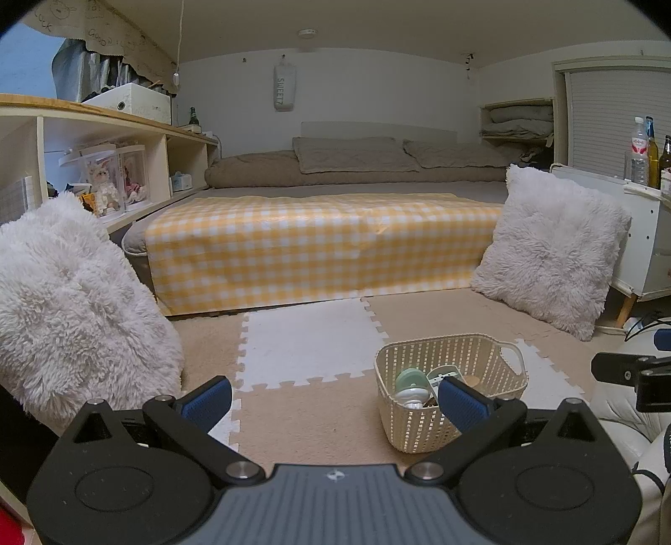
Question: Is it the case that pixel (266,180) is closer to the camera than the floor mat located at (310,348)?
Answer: no

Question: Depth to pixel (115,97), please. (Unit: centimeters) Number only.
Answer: 58.8

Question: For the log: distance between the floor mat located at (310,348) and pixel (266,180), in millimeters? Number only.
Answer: 1330

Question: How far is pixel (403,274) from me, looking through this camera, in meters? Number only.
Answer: 0.790

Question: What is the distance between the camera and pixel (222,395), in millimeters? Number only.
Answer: 131

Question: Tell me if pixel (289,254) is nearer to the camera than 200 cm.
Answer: yes

